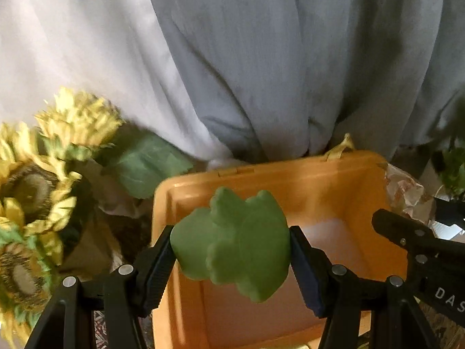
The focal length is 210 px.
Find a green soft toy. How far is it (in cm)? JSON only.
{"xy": [232, 244], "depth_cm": 8.1}
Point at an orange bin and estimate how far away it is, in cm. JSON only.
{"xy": [336, 180], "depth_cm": 24.9}
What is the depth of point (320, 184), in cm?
24.6
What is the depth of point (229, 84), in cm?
21.4
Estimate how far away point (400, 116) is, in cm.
19.8
